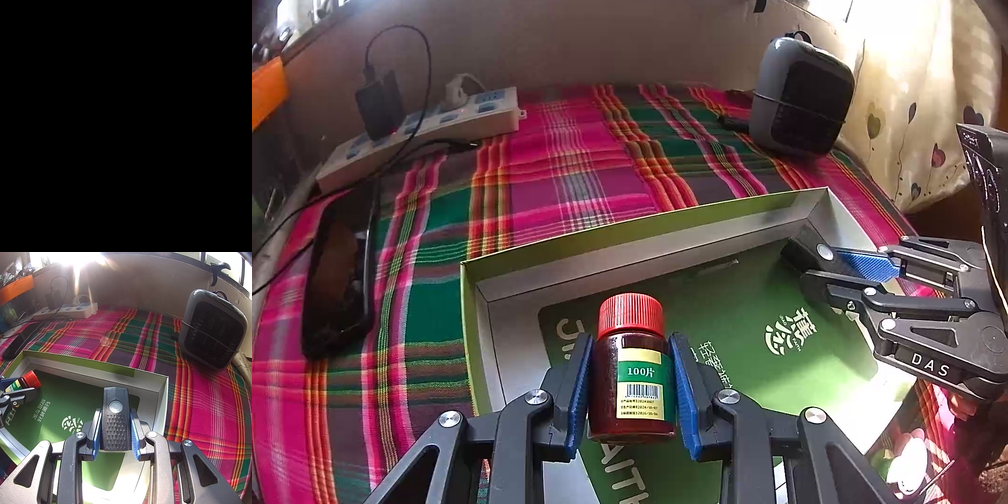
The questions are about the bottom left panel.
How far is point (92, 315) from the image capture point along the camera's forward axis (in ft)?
0.963

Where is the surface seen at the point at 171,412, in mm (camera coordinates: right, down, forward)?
(57, 42, 138)

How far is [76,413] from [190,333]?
0.208m

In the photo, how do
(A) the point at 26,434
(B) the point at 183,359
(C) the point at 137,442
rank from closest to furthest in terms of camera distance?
(C) the point at 137,442 → (A) the point at 26,434 → (B) the point at 183,359

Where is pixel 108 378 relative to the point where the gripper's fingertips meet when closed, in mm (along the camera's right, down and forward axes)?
(-10, -40, 20)

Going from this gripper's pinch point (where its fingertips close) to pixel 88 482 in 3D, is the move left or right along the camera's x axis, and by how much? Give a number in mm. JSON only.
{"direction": "left", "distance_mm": 24}

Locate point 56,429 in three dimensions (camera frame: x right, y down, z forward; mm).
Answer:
(-81, 60, 113)

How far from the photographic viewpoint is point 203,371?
7.35 inches

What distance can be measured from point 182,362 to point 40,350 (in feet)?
0.917

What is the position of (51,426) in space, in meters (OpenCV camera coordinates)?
(-0.089, 0.058, 0.114)

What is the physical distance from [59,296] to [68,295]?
0.065 meters

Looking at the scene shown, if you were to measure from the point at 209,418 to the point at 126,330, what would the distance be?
22.6 cm

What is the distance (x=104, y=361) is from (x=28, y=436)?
0.158m

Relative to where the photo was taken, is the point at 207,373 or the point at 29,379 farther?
the point at 207,373

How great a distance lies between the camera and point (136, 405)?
0.139m

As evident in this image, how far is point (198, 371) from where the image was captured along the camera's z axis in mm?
184

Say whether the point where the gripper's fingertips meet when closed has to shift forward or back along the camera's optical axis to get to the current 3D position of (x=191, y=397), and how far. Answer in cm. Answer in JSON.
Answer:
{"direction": "forward", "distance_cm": 2.5}

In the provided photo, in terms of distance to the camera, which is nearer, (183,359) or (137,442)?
(137,442)

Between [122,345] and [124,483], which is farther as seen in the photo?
[122,345]

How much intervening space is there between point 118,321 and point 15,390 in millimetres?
260

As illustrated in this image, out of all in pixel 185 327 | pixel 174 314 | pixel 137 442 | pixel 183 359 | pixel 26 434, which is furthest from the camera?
pixel 174 314

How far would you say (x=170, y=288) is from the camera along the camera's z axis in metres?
0.249

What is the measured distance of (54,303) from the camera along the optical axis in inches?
11.00

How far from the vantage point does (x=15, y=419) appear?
0.354 feet

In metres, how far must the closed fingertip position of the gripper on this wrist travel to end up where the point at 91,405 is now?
0.032

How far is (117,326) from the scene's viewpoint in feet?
0.841

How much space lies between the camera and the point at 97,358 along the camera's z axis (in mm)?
188
